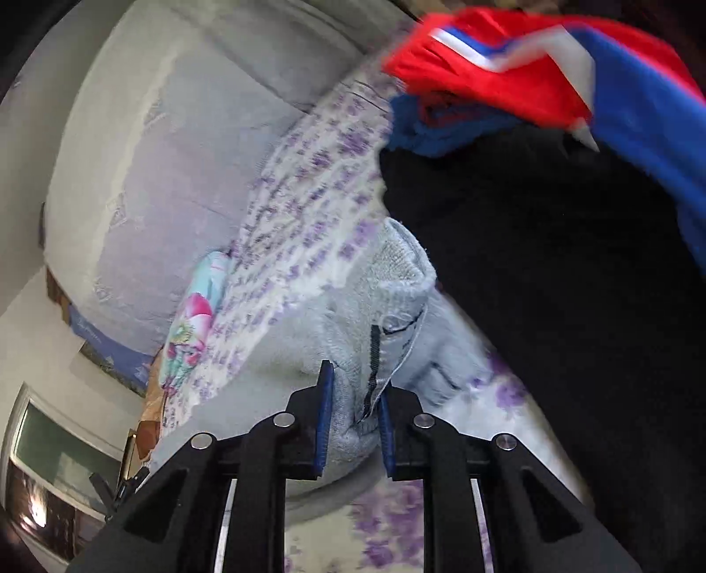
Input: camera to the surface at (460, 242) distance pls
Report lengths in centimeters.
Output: Around 16.2 cm.
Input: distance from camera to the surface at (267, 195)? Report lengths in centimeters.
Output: Roughly 70.9 cm.
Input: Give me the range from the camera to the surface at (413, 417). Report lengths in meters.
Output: 0.078 m from the camera.
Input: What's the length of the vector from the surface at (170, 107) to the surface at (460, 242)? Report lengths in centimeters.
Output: Best guess: 95.9 cm.
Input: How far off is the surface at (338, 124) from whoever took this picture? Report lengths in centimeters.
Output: The camera is 54.2 cm from the surface at (338, 124).
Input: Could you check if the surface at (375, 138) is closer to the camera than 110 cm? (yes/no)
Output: Yes
